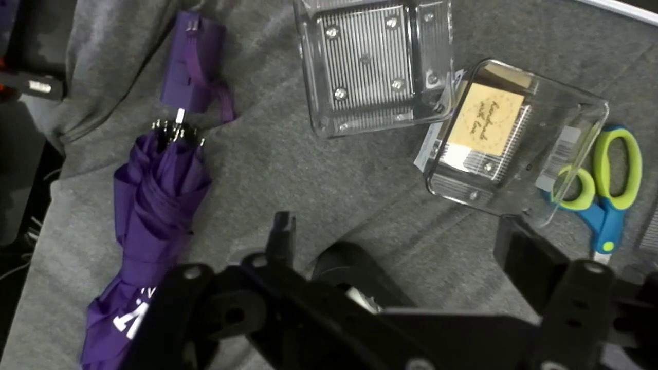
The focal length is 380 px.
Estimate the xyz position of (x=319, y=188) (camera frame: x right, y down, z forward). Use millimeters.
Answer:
(-10, 1, 370)

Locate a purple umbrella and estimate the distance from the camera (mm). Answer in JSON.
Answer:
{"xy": [154, 221], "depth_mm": 313}

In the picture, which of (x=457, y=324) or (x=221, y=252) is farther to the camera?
(x=221, y=252)

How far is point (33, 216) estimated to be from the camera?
1.253 feet

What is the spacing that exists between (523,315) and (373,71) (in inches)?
12.26

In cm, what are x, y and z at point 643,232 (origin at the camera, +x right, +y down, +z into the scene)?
(32.0, 4.7, 38.5)

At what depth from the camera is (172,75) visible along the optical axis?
304 mm

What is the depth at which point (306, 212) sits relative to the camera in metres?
0.377

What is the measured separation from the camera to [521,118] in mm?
342

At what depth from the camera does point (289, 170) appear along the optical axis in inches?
14.31

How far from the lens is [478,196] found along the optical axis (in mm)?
372

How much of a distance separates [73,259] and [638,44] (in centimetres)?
57.4

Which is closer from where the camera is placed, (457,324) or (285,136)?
(457,324)

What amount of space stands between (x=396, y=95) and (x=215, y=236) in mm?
226

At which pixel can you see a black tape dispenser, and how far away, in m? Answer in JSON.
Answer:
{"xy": [354, 272], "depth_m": 0.335}

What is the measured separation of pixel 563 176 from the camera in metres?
0.340

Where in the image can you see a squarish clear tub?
(537, 151)

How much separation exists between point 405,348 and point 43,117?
1.237 ft

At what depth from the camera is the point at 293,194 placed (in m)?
0.371
